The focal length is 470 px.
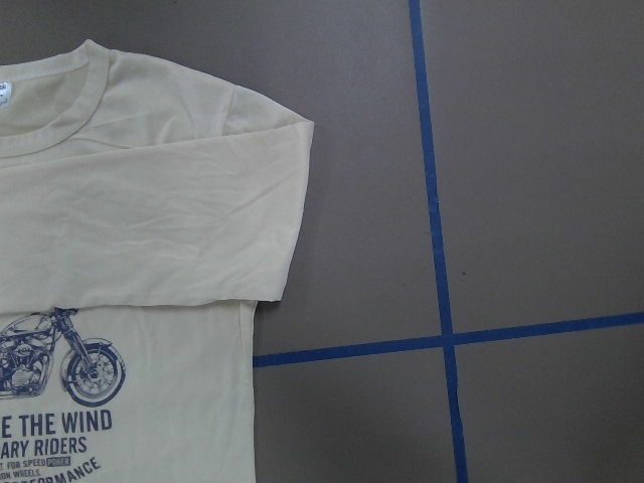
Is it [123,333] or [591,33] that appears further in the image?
[591,33]

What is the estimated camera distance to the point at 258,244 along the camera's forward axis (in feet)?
1.297

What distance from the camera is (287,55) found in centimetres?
41.7

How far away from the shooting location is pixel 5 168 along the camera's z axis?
1.297ft

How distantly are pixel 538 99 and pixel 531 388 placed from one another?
26.2cm

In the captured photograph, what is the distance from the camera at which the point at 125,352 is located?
1.281 feet

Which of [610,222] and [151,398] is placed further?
[610,222]

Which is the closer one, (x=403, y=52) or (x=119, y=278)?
(x=119, y=278)

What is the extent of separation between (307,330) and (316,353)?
0.070ft

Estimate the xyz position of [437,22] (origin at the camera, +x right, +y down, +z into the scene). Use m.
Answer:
(0.105, -0.200, 0.427)

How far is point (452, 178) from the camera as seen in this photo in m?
0.419

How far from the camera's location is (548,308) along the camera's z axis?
1.364ft

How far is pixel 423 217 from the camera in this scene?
0.415m

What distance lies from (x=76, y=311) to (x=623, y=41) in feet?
1.806

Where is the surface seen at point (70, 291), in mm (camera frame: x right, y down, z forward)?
(-211, 43, 389)

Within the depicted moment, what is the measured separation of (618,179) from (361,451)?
0.337 m

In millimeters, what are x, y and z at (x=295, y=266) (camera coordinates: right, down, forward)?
(-24, 23, 405)

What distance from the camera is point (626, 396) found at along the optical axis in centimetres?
41.5

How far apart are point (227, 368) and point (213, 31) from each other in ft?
0.970

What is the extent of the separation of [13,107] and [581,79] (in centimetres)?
50.8

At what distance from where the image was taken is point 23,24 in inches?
15.92
